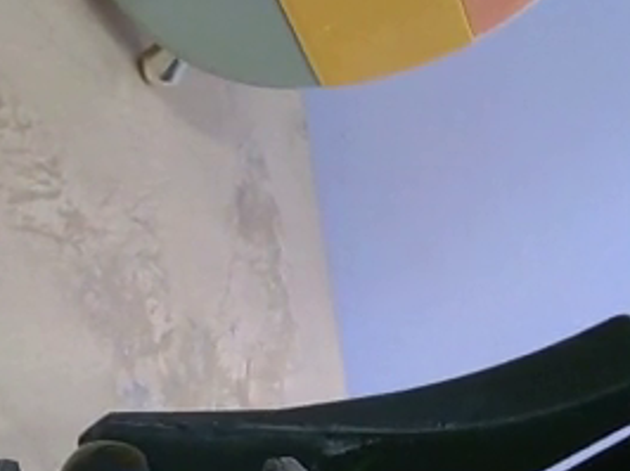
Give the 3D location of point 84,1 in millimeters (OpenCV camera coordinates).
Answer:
(-119, -120, 473)

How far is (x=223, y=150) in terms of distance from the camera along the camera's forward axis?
61.3 cm

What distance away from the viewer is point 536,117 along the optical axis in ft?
2.54

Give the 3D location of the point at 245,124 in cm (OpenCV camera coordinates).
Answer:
(-5.1, -7.8, 66.4)

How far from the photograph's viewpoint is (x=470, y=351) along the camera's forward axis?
0.77 meters

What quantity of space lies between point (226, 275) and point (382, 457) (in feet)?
1.27

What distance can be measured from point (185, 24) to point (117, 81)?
0.05 metres

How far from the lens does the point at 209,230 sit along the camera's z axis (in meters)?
0.56

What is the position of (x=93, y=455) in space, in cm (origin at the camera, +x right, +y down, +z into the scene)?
(-4.2, 4.1, 16.7)

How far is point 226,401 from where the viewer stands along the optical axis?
538 mm

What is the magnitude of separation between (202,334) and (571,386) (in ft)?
1.15

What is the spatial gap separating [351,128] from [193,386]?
14.81 inches

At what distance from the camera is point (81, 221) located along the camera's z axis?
0.42m

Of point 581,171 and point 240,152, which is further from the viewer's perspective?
point 581,171

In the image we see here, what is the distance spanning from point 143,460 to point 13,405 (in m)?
0.20

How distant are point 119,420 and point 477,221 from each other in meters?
0.61

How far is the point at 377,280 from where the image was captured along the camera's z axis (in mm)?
796

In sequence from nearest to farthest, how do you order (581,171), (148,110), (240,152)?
(148,110)
(240,152)
(581,171)

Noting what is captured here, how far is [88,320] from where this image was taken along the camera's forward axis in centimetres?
41.3

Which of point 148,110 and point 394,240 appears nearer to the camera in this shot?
point 148,110

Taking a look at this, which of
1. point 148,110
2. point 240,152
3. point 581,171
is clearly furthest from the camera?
point 581,171

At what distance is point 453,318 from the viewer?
2.536 ft
